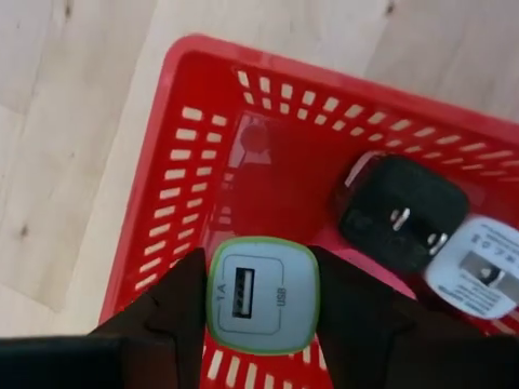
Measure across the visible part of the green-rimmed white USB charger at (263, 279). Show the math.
Actual size ≈ 2.9 cm
Edge pixels: (263, 237), (263, 354)
Apparent size = 354 − 237 = 117 px
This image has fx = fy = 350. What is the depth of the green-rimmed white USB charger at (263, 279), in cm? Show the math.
Distance = focal length × actual size / apparent size = 350 × 2.9 / 117 = 8.7 cm
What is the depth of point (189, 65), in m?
0.100
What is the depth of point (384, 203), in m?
0.109
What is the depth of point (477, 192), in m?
0.138
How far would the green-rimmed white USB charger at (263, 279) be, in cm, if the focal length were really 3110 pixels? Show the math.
Distance = focal length × actual size / apparent size = 3110 × 2.9 / 117 = 77.1 cm
